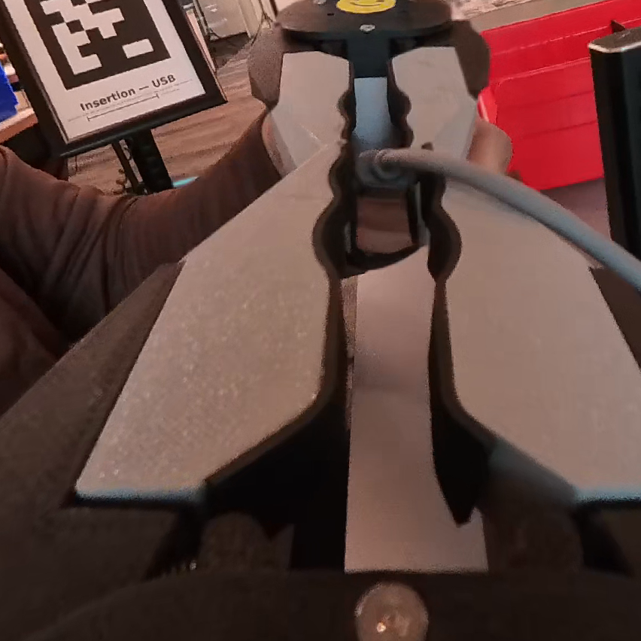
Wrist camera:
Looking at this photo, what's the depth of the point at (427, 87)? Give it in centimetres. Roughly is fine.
19 centimetres
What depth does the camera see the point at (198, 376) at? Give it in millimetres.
81 millimetres
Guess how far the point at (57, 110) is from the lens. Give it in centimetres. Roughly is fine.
84 centimetres
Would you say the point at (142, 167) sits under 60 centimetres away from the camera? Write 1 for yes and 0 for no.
0
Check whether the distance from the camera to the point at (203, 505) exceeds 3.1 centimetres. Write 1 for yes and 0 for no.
1
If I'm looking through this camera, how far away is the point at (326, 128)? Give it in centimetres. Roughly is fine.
18 centimetres
